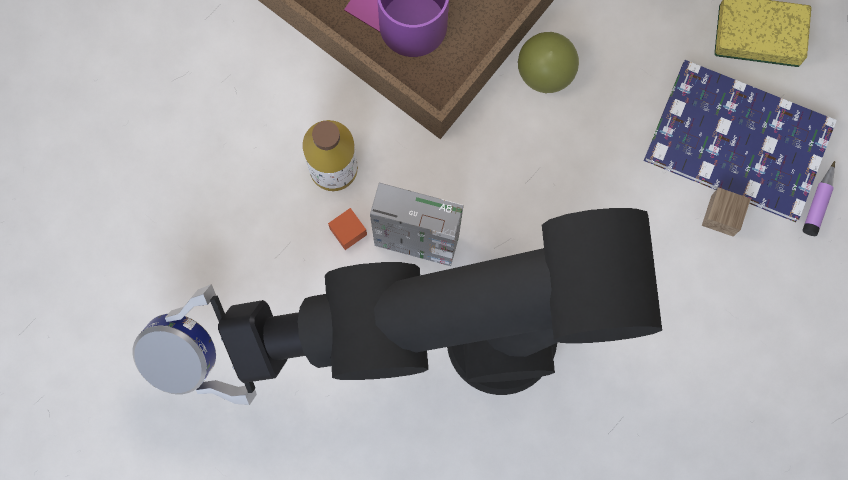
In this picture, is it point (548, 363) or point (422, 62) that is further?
point (422, 62)

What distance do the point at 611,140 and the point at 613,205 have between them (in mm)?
80

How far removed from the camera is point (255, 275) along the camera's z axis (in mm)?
1676

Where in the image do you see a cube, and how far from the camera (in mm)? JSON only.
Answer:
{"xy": [347, 229], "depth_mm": 1655}

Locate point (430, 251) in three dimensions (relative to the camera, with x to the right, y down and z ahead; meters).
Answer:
(0.007, 0.013, 1.623)

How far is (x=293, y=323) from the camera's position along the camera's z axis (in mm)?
1449

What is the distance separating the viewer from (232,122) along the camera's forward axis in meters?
1.713

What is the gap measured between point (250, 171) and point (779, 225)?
25.01 inches

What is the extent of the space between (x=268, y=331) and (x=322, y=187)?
0.283 metres

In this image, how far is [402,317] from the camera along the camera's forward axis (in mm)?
1367

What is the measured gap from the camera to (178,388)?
1.520 m

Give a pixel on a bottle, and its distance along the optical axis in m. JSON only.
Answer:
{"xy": [330, 155], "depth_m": 1.578}

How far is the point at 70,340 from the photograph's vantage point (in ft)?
5.446

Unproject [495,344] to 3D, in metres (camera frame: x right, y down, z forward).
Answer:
(0.076, 0.111, 1.502)

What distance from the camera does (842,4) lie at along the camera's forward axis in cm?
174.7

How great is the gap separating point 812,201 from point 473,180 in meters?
0.404

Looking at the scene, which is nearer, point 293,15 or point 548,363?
point 548,363

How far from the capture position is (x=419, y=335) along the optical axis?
136.4 cm
